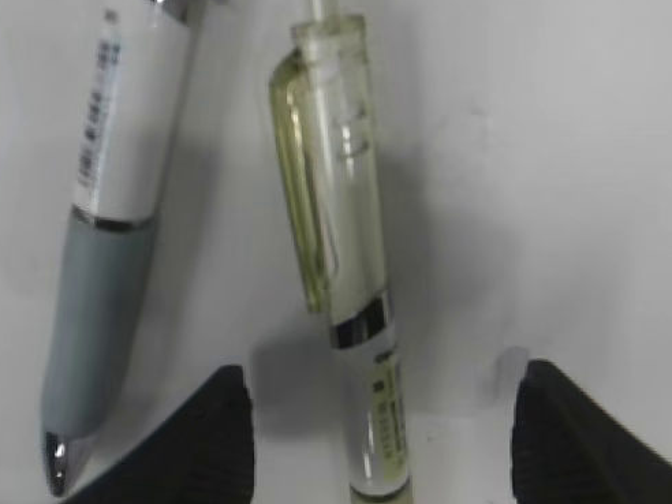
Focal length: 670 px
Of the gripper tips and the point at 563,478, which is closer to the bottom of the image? The point at 563,478.
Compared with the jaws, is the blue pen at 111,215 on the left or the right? Left.
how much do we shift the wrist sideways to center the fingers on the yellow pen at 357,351 0.4 cm left.
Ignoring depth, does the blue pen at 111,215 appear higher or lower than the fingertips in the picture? Higher.
